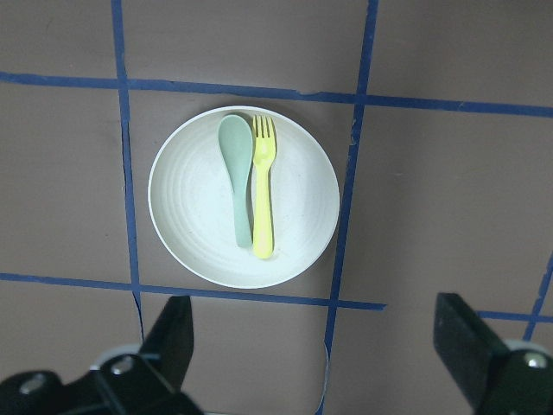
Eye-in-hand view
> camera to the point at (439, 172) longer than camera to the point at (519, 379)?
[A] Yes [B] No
A
